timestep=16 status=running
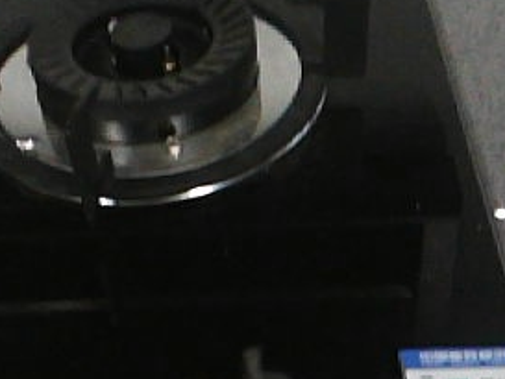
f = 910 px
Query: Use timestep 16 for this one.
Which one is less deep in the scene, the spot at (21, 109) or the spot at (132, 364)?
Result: the spot at (132, 364)
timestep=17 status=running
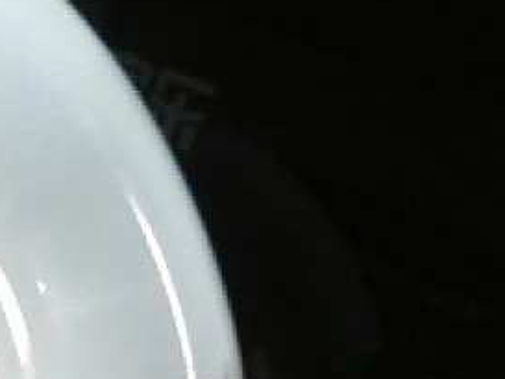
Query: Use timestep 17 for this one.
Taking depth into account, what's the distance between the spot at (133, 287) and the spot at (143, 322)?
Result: about 0.5 cm
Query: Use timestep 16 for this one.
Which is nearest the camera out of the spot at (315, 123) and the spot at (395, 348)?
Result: the spot at (395, 348)
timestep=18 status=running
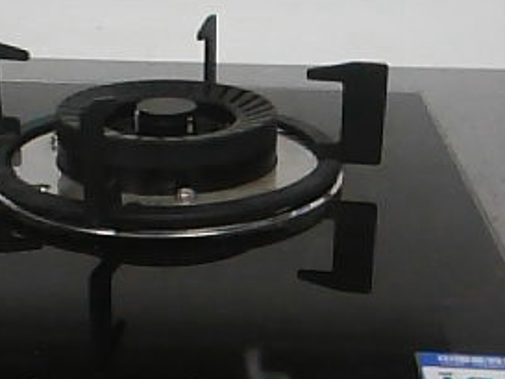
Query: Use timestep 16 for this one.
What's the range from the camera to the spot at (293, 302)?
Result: about 35.3 cm
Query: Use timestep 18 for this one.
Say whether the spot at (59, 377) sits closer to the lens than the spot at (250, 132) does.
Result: yes
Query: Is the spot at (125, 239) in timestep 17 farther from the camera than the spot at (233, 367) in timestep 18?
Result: no
